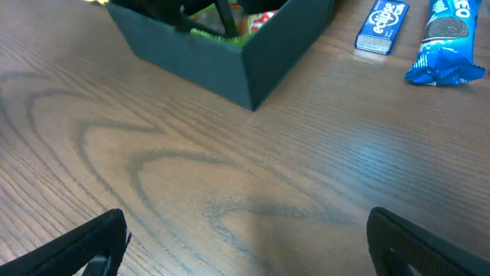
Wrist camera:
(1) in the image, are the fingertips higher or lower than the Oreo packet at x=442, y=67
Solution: lower
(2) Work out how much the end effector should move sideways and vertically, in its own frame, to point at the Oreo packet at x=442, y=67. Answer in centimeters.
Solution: 18 centimeters right, then 4 centimeters up
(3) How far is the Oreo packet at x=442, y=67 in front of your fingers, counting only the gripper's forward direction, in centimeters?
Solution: 16 centimeters
